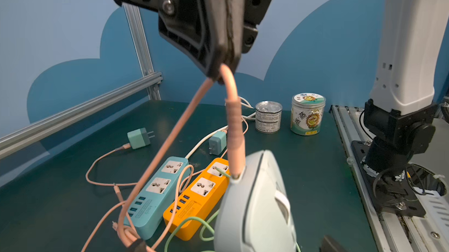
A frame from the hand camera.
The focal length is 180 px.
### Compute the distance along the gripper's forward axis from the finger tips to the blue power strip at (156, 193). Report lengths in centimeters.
About 16.8 cm, forward only.

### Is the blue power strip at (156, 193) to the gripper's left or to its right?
left

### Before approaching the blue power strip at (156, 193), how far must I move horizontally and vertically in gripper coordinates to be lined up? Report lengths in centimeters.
Shift 12.7 cm left and 12.9 cm down.

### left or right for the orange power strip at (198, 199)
Should be left.

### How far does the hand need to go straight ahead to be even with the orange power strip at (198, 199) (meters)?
That'd be 0.155 m.

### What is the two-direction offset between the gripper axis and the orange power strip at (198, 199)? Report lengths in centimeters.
Move 5.4 cm left and 12.8 cm down.

